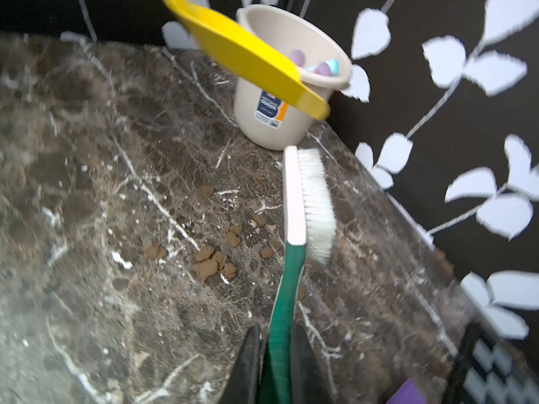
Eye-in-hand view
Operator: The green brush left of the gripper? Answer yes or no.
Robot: no
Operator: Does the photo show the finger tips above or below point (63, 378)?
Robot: above
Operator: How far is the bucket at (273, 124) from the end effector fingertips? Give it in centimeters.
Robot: 38.9
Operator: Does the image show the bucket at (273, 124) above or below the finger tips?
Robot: above
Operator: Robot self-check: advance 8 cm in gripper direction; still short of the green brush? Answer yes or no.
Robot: no
